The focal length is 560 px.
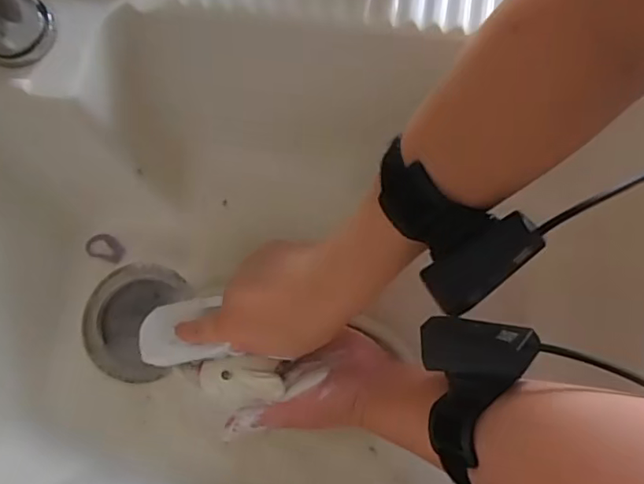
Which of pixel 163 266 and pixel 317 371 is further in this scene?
pixel 163 266

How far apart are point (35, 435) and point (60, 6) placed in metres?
0.334

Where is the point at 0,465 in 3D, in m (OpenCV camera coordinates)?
(-0.232, 0.161, 0.404)

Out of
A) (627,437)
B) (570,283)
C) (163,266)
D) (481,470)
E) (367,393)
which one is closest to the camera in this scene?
(627,437)

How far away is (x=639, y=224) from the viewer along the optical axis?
0.473m

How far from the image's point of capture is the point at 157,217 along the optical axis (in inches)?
21.63

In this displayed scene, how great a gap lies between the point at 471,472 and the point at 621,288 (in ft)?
0.795

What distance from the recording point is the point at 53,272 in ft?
1.743

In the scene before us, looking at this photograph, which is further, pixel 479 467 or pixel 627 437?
pixel 479 467

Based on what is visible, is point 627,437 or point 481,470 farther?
point 481,470

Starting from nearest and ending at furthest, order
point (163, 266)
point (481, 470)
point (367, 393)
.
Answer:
point (481, 470) < point (367, 393) < point (163, 266)

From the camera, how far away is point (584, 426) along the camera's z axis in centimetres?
28.9

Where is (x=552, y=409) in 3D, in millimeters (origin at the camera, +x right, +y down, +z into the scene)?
(127, 92, 308)

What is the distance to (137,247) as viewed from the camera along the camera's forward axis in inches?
21.71

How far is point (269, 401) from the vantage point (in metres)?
0.445

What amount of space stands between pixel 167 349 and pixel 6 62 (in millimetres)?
247

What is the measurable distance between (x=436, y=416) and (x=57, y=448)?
30.9cm

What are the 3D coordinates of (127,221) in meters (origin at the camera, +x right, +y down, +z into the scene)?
(-0.189, -0.020, 0.546)

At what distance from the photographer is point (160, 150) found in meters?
0.526

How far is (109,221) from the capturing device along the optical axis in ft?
1.781

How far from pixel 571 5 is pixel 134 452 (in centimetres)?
47.0

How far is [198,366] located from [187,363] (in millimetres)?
10

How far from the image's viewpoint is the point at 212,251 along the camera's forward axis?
0.562m
